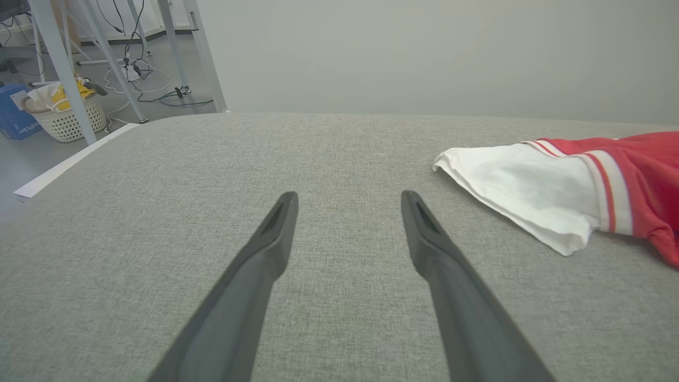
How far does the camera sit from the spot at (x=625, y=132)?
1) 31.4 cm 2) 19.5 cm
1
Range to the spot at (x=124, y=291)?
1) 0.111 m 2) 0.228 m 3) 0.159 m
3
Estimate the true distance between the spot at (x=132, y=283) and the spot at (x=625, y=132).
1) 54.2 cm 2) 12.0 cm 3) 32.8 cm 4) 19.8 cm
1
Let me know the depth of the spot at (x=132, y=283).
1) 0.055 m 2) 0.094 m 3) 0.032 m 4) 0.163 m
4
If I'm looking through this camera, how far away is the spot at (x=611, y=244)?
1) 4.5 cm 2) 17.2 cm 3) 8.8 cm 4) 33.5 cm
2
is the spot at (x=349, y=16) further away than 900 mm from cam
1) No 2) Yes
1
